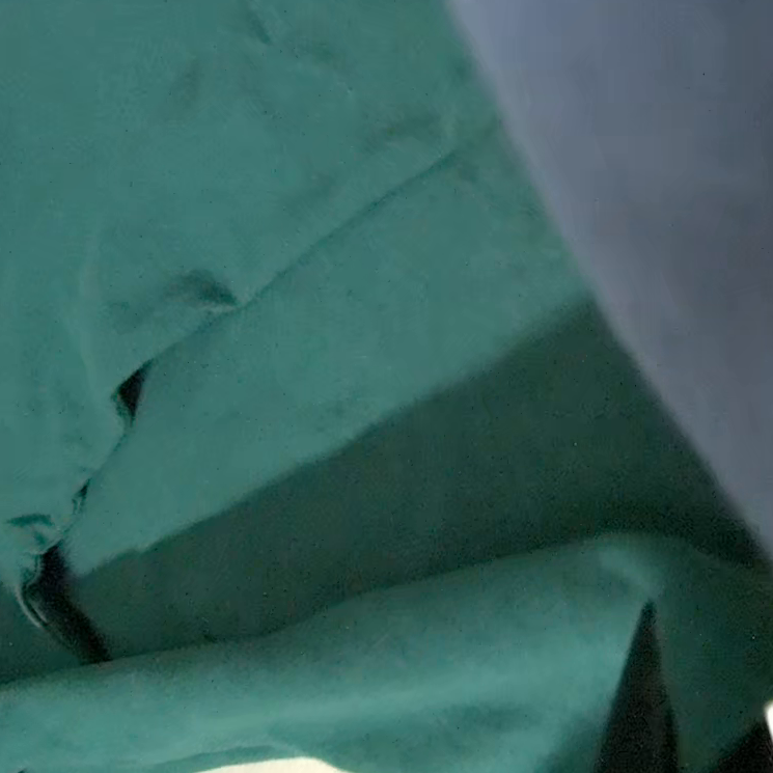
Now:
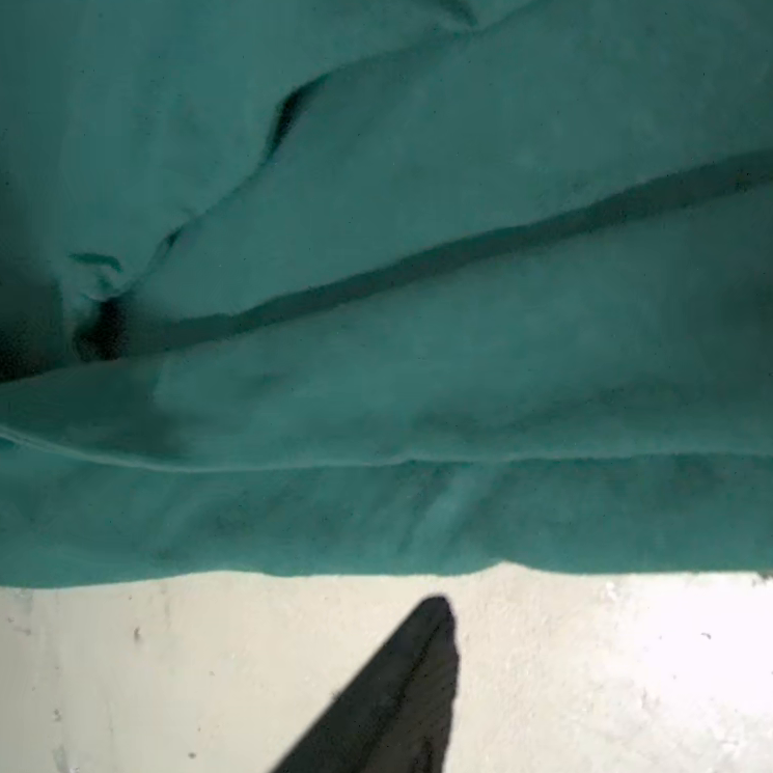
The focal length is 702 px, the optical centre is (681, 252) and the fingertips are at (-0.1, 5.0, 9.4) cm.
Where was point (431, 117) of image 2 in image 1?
[230, 373]
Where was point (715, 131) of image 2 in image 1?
[411, 359]
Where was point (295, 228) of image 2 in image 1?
[166, 474]
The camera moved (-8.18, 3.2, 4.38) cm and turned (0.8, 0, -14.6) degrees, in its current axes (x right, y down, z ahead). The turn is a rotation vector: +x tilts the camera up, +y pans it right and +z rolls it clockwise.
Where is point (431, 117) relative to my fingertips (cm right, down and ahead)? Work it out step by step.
Match in image 1: (230, 373)
Lens distortion: small
Corrected for the turn = (230, 373) rotated by (-0.8, 0, 14.6) degrees = (212, 265)
Disparity in x = 212 - 431 = -219 px
Pixels from centre = 212 - 681 = -469 px
Depth = (focal length · move right - pixels from centre · move ahead) / disparity = (702 · (-8.18) - (-469) · 4.38) / (-219) = (-5742.36 - (-2054.22)) / (-219) = -3688.14 / (-219) = 16.8 cm
Right of the camera ≈ -6.0 cm
Down from the camera ≈ -3.0 cm
From the fingertips = (right, down, depth) - fingertips = (-6.0, -3.0, 16.8) - (-0.1, 5.0, 9.4) = (-5.9, -8.0, 7.4) cm
If I closed now, would that point be between the fingertips? no
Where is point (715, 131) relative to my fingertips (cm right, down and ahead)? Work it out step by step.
Match in image 1: (411, 359)
Lens distortion: small
Corrected for the turn = (411, 359) rotated by (-0.8, 0, 14.6) degrees = (391, 297)
Disparity in x = 391 - 715 = -324 px
Pixels from centre = 391 - 681 = -290 px
Depth = (focal length · move right - pixels from centre · move ahead) / disparity = (702 · (-8.18) - (-290) · 4.38) / (-324) = (-5742.36 - (-1270.2)) / (-324) = -4472.16 / (-324) = 13.8 cm
Right of the camera ≈ 0.7 cm
Down from the camera ≈ -2.2 cm
From the fingertips = (right, down, depth) - fingertips = (0.7, -2.2, 13.8) - (-0.1, 5.0, 9.4) = (0.8, -7.2, 4.4) cm
If I closed now, would that point be between the fingertips? no
